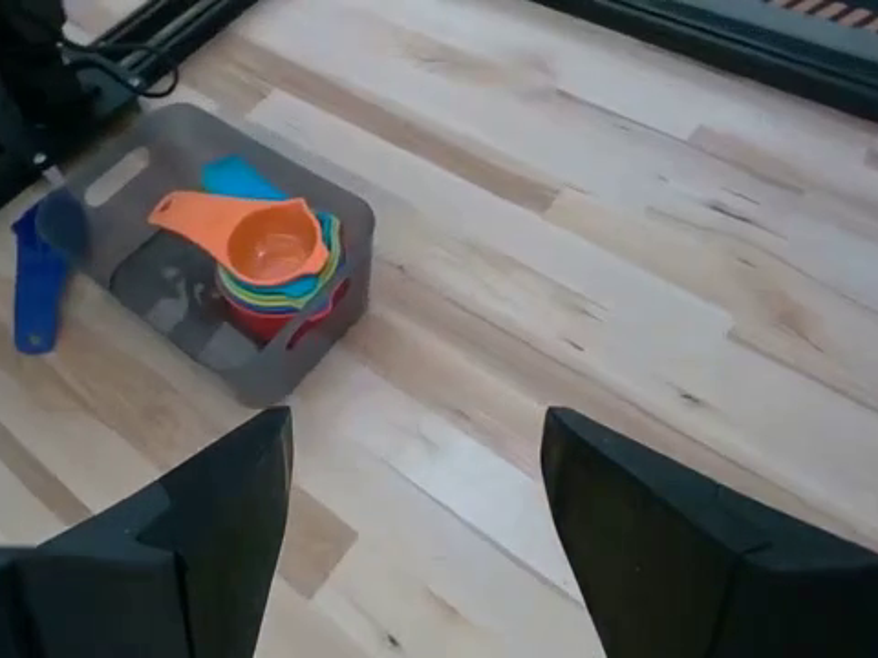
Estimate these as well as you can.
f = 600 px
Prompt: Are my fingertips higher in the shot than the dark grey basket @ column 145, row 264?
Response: No

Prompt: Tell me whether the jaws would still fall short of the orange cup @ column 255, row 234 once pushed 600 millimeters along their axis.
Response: No

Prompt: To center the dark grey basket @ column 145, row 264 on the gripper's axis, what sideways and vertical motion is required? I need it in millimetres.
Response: Left 182 millimeters, then down 59 millimeters

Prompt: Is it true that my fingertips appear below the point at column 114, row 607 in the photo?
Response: No

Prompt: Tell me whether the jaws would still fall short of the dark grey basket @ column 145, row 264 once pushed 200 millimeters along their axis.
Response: Yes

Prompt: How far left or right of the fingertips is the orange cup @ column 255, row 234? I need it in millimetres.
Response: Left 83 millimeters

